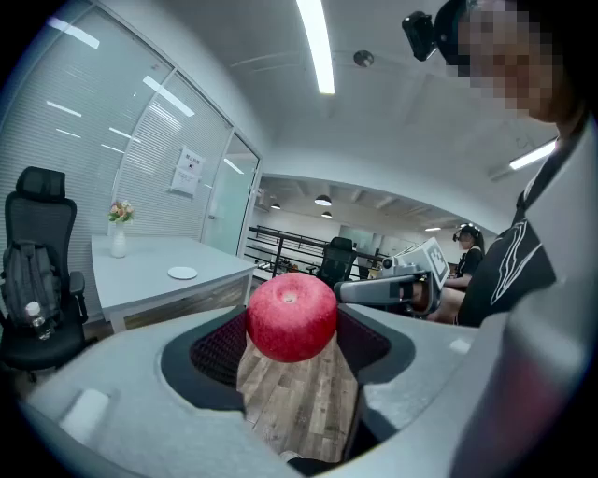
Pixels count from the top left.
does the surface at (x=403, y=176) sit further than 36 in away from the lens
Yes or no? yes
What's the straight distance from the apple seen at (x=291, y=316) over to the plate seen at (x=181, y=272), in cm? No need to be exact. Estimated: 82 cm.
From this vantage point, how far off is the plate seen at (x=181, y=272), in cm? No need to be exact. Its depth is about 61 cm.
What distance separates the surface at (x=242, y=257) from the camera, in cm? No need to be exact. It's about 274 cm away.
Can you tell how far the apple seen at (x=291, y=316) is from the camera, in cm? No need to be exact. It's roughly 8 cm from the lens.
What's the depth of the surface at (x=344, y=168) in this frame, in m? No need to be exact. Roughly 2.28 m from the viewpoint.
